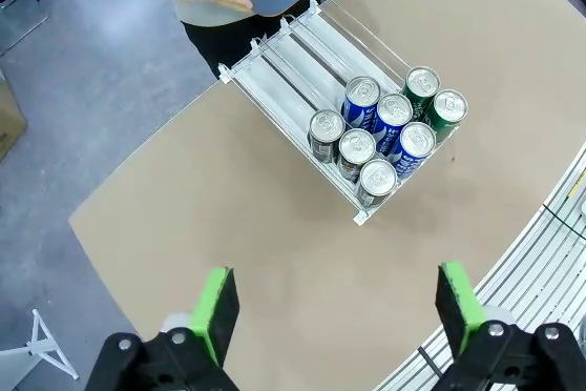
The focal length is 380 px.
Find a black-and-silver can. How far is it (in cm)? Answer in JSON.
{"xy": [328, 124], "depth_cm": 53.9}
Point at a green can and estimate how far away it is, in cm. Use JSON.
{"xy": [448, 108], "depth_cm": 53.3}
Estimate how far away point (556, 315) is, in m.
0.70
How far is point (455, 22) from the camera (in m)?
0.74
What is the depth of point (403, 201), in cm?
63.6
